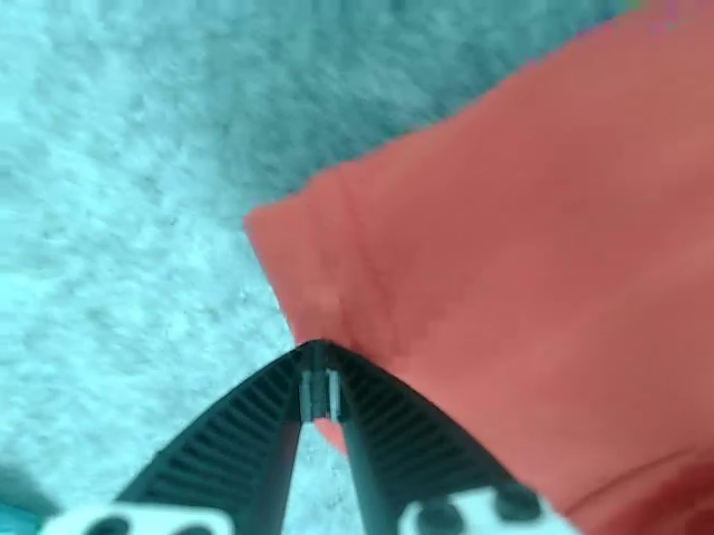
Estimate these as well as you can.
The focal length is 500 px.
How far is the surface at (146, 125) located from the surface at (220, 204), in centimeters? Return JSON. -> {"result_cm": 2.5}
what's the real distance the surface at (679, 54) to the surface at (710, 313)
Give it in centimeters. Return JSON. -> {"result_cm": 6.5}
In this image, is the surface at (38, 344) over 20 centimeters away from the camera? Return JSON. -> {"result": false}
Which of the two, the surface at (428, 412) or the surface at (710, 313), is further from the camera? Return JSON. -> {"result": "surface at (710, 313)"}
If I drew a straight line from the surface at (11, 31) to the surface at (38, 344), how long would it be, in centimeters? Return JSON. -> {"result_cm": 8.3}
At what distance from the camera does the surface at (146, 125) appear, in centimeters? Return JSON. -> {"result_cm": 12.0}
